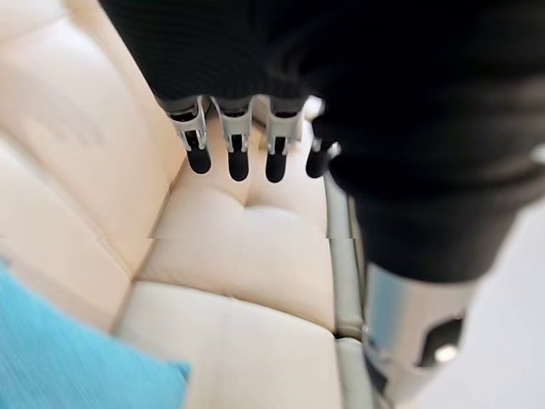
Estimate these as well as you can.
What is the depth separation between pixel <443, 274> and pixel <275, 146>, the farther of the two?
about 11.1cm
